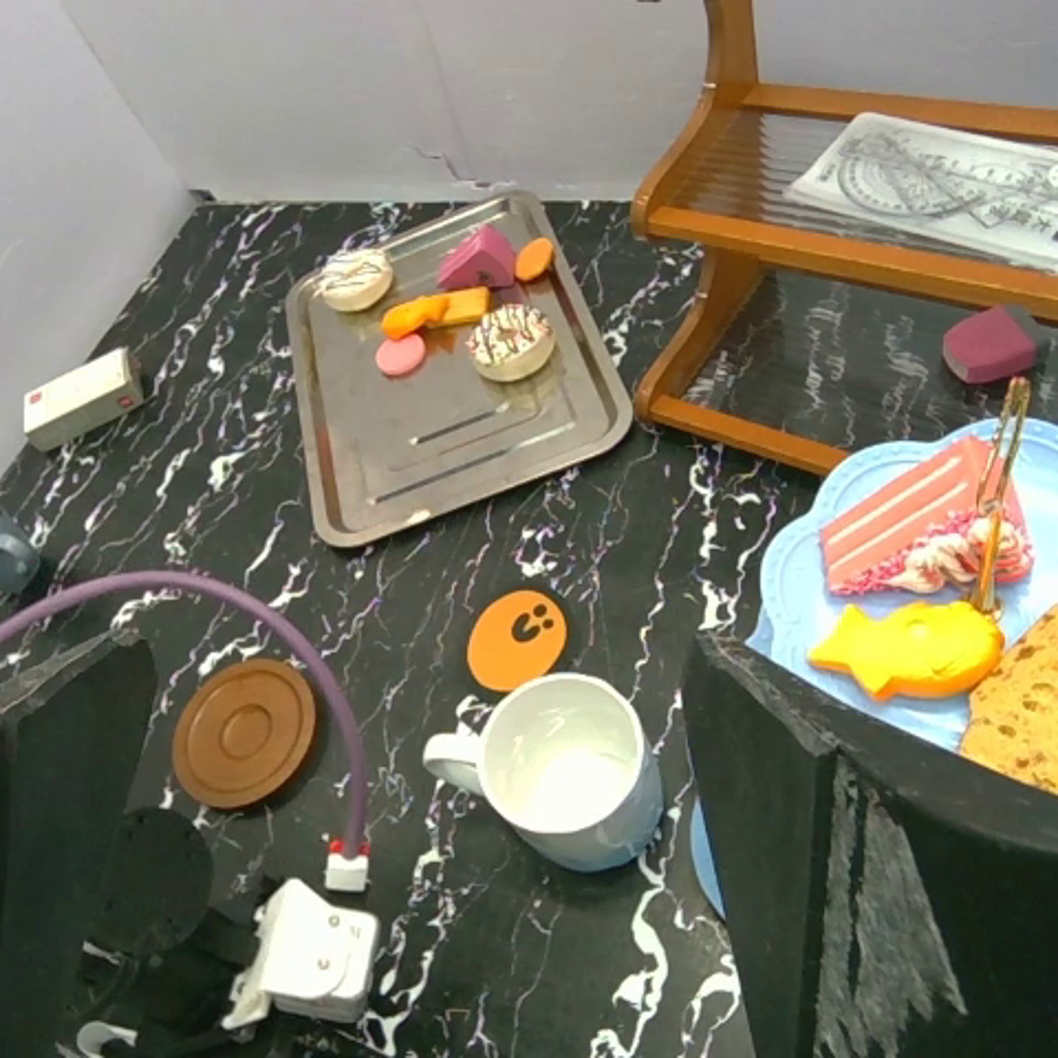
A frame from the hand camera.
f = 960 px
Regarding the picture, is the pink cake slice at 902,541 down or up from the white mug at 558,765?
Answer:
Up
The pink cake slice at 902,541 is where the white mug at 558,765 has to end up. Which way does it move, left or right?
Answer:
Right
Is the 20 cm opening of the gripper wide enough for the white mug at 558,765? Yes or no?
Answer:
Yes
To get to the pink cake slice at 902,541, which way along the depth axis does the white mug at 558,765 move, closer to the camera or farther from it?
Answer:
Closer
